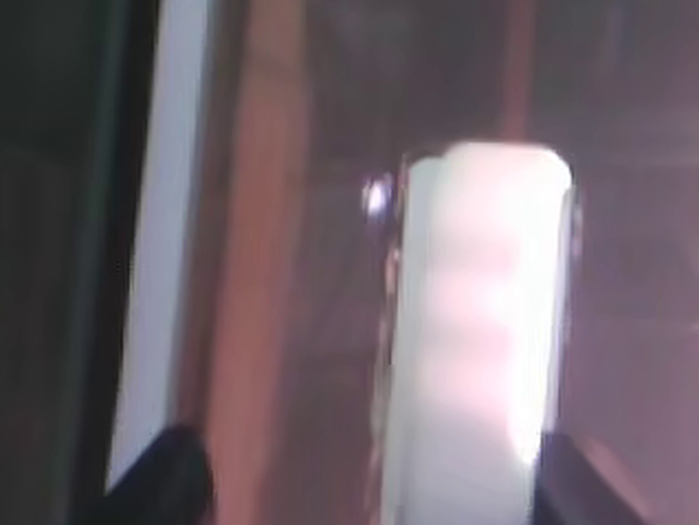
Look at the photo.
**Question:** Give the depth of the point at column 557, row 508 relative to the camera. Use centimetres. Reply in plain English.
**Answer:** The point at column 557, row 508 is at a depth of 9.8 cm.

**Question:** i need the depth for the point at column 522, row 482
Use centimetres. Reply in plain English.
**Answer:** In this image, the depth of the point at column 522, row 482 is roughly 10.2 cm.

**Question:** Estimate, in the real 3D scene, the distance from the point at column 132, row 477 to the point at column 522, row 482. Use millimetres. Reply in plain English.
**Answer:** Measured point to point, the point at column 132, row 477 and the point at column 522, row 482 are 36 mm apart.

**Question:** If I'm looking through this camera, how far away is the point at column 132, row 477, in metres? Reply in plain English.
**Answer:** The distance from the camera to the point at column 132, row 477 is 0.103 m.

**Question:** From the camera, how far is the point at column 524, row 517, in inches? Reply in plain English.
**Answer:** The point at column 524, row 517 has a depth from the camera of 4.0 in.

